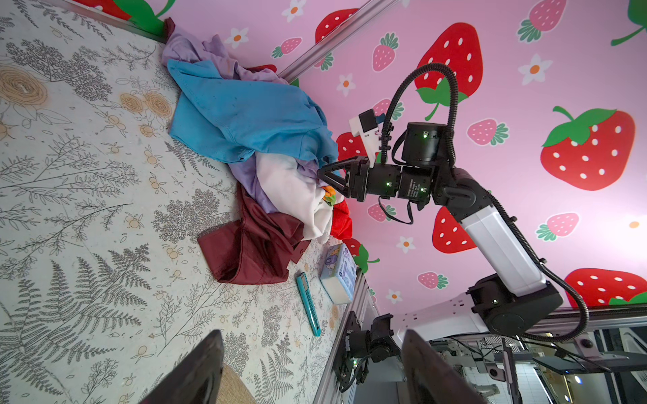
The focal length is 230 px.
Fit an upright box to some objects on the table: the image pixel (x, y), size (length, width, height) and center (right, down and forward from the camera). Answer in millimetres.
maroon cloth: [257, 247]; [162, 140, 77]; [-117, 74, 406] mm

